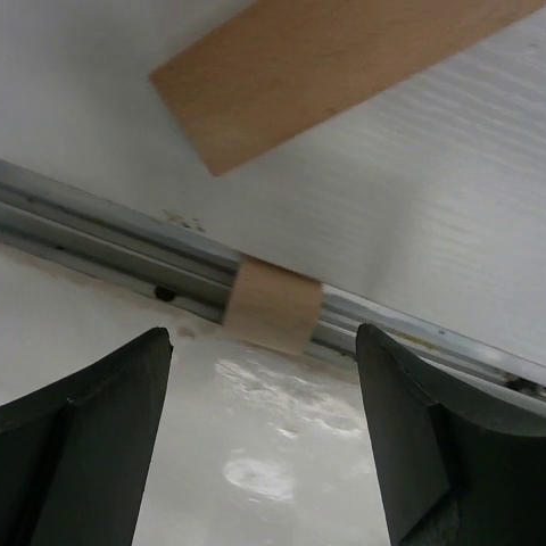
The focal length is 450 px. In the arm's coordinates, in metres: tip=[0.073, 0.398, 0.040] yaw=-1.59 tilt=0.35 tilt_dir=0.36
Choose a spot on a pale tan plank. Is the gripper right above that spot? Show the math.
Pale tan plank: pixel (333, 58)
Spot straight below the gripper: (265, 323)
Error right in the picture ≈ 0.019 m
Error up in the picture ≈ 0.083 m
Picture right, in the arm's axes = (cos(yaw), sin(yaw)) = (cos(-1.59), sin(-1.59)) = (-0.019, -1.000)
Picture up, in the arm's axes = (-sin(yaw), cos(yaw)) = (1.000, -0.019)
Move = error right × picture right + error up × picture up = 0.019 × (-0.019, -1.000) + 0.083 × (1.000, -0.019) = (0.083, -0.021) m
Goal = tip + move = (0.073, 0.398) + (0.083, -0.021) = (0.156, 0.377) m
Distance to move = √(0.083² + (-0.021)²) = 0.086 m
Lined up (within 0.02 m)? 0.086 ≥ 0.02, so no
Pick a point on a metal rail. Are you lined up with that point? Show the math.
Metal rail: pixel (50, 222)
Spot straight below the gripper: (265, 323)
Error right in the picture ≈ -0.084 m
Error up in the picture ≈ 0.024 m
Picture right, in the arm's axes = (cos(yaw), sin(yaw)) = (cos(-1.59), sin(-1.59)) = (-0.019, -1.000)
Picture up, in the arm's axes = (-sin(yaw), cos(yaw)) = (1.000, -0.019)
Move = error right × picture right + error up × picture up = -0.084 × (-0.019, -1.000) + 0.024 × (1.000, -0.019) = (0.026, 0.084) m
Goal = tip + move = (0.073, 0.398) + (0.026, 0.084) = (0.099, 0.482) m
Distance to move = √(0.026² + 0.084²) = 0.088 m
Lined up (within 0.02 m)? 0.088 ≥ 0.02, so no
